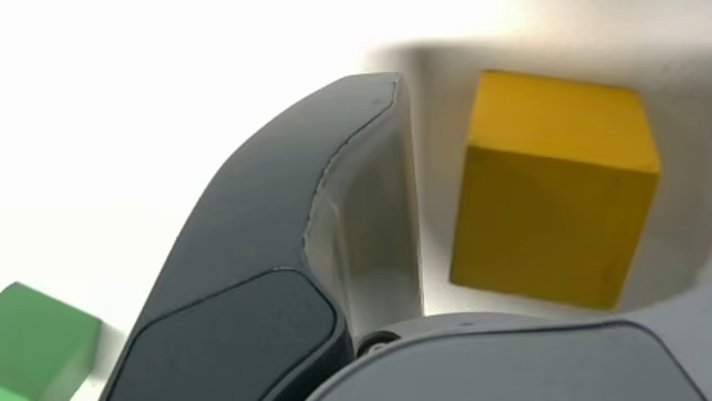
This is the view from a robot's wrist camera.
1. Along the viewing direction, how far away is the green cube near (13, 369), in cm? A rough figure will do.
22
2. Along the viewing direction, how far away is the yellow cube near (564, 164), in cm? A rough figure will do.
12
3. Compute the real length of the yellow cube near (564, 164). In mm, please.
55
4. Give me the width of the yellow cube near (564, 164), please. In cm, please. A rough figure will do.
4
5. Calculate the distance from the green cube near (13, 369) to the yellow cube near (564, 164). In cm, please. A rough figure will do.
22
